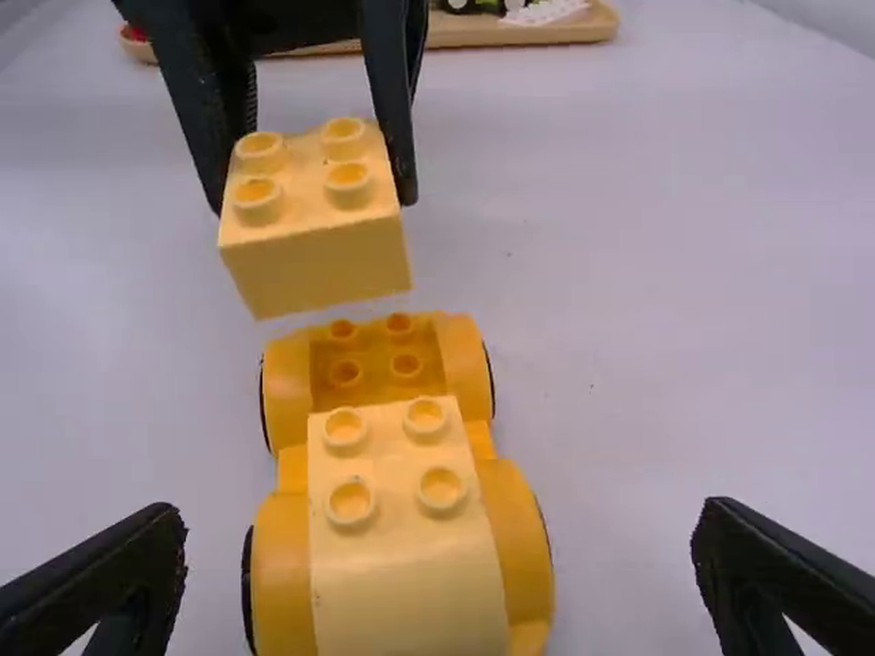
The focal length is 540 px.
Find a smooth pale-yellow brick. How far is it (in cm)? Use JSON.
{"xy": [330, 260], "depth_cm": 9.6}
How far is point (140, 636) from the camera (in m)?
0.082
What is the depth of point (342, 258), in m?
0.096
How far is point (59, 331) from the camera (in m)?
0.186
